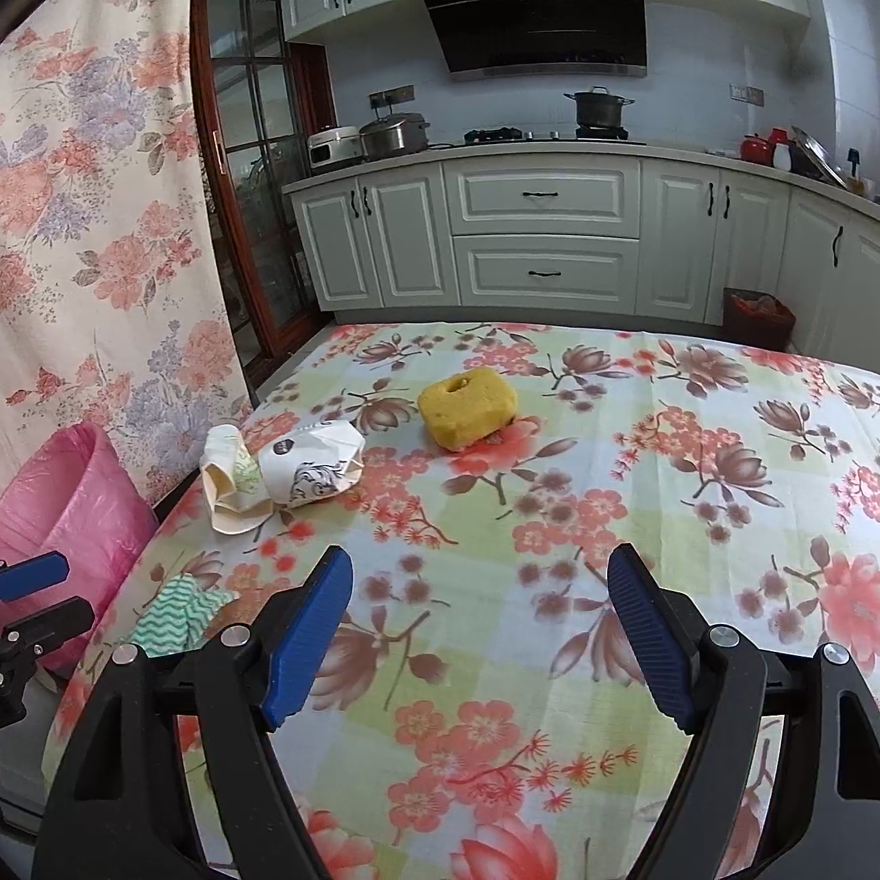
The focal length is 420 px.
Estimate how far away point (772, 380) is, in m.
0.334
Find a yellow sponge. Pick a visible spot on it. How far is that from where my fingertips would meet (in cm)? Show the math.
Where the fingertips would meet: at (483, 562), depth: about 12.9 cm
Yellow sponge: at (464, 407), depth: about 29.7 cm
Ahead = object depth - fingertip depth = 29.7 - 12.9 = 16.8 cm
Right of the fingertips: about -1.2 cm
Down from the fingertips: about -6.5 cm
Straight-line distance = sqrt(ahead^2 + right^2 + down^2) = sqrt(16.8^2 + (-1.2)^2 + (-6.5)^2) = 18.1 cm
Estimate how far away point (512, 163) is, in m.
1.272
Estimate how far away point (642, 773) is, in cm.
13.5
